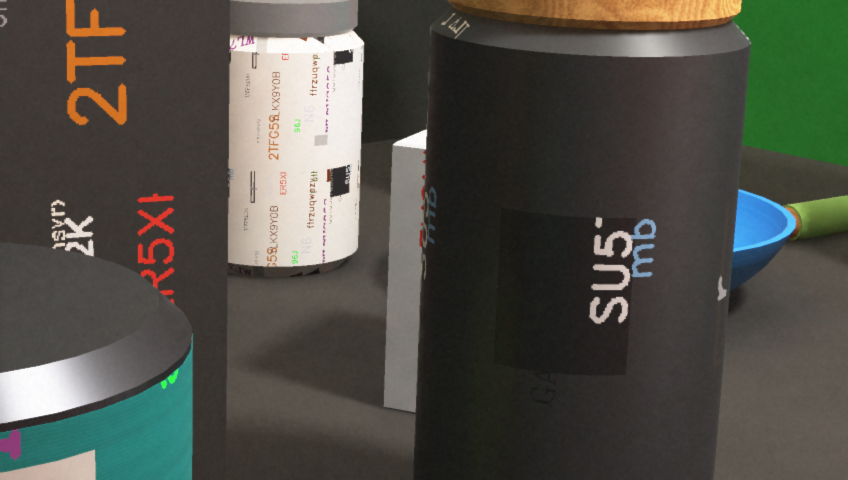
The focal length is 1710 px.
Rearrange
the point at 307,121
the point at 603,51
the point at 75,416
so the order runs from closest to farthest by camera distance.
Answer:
the point at 75,416, the point at 603,51, the point at 307,121

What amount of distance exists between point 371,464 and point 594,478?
0.114 metres

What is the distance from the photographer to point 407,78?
1.003 m

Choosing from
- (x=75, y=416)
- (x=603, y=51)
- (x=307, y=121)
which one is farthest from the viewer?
(x=307, y=121)

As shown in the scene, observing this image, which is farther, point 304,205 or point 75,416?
point 304,205

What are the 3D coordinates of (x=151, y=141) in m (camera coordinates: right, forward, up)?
(-0.061, 0.381, 0.022)

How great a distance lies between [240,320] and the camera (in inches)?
23.88

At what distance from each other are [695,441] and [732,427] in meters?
0.133

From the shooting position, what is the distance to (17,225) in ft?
1.223

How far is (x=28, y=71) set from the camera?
0.366 m

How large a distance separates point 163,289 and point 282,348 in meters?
0.189

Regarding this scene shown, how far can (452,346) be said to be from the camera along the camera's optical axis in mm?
388

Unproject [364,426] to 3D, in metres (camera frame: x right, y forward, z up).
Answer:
(-0.018, 0.510, -0.056)

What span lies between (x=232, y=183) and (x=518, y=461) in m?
0.292

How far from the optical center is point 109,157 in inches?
14.88

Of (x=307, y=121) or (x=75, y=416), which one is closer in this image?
(x=75, y=416)

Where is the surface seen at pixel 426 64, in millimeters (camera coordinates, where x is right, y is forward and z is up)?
(1, 1011, 104)

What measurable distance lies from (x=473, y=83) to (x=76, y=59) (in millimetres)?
86

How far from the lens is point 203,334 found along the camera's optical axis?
1.305ft

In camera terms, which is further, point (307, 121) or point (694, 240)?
point (307, 121)

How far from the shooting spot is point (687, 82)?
0.363 metres

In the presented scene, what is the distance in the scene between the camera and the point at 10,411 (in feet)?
0.584

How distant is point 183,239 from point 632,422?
0.109 meters
